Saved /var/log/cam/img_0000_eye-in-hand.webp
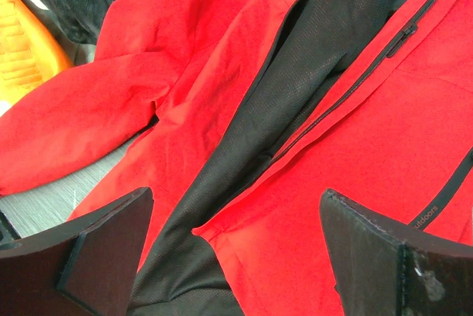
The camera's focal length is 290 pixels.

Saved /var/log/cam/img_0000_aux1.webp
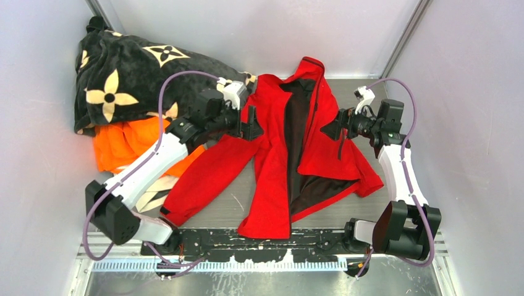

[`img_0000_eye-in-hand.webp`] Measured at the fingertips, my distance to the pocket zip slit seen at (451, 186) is 9 inches.
